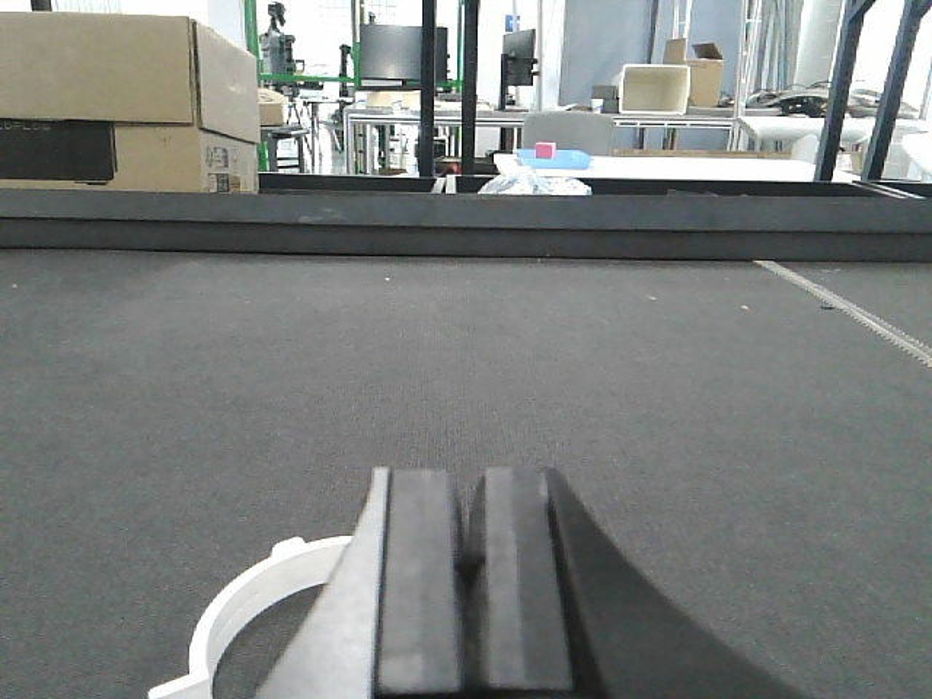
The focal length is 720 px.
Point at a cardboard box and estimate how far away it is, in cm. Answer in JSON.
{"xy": [47, 153], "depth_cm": 94.4}
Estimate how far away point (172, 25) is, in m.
0.90
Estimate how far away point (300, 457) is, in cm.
46.5
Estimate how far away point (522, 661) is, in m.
0.08
